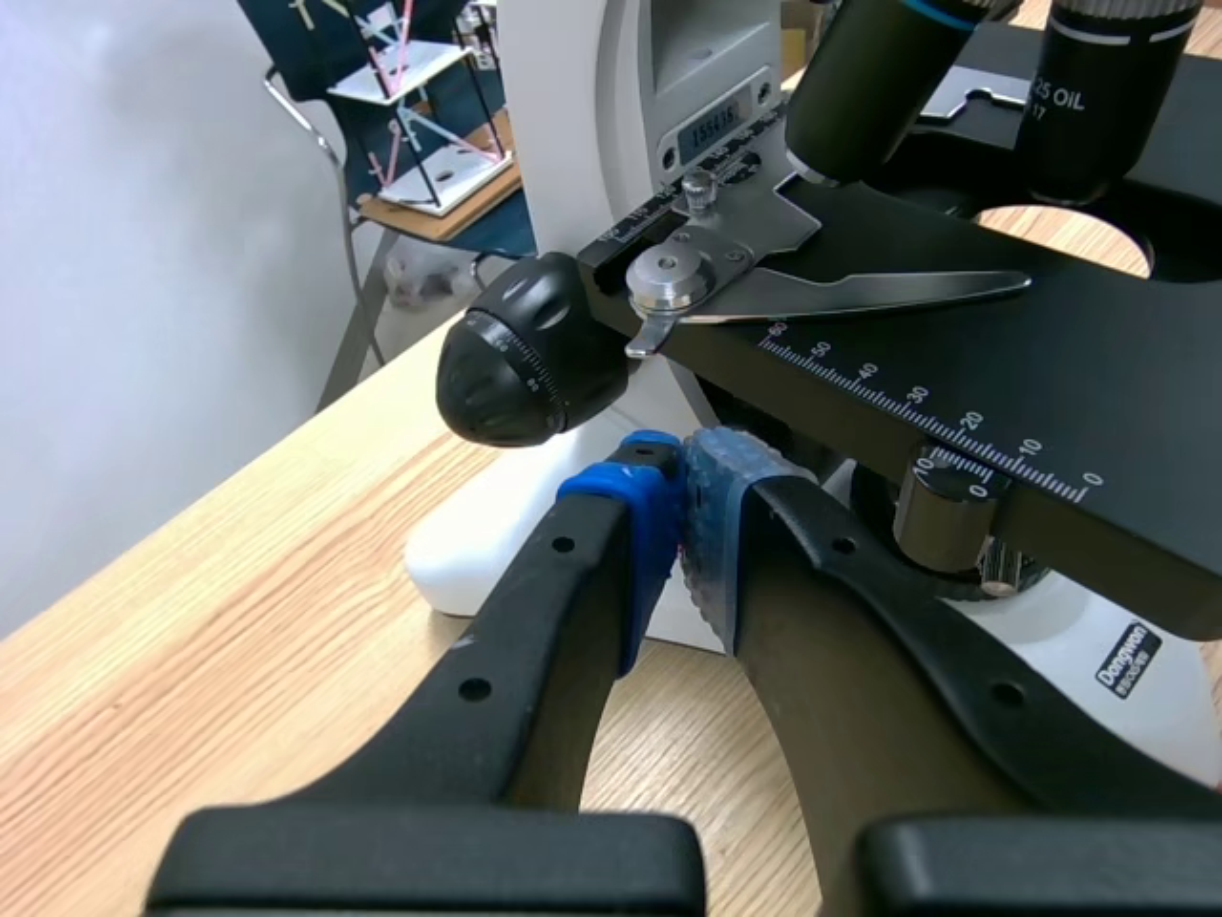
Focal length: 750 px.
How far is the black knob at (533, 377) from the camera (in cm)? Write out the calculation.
Real span ~ 4.9 cm
Endpoints: (479, 294), (567, 430)
Apparent span = sqrt((567 - 479)**2 + (430 - 294)**2) = 162 px
Depth = focal length * real span / apparent span = 750 * 4.9 / 162 = 22.7 cm
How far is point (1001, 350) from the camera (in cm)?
12.9
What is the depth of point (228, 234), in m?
1.229
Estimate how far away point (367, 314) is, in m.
1.548
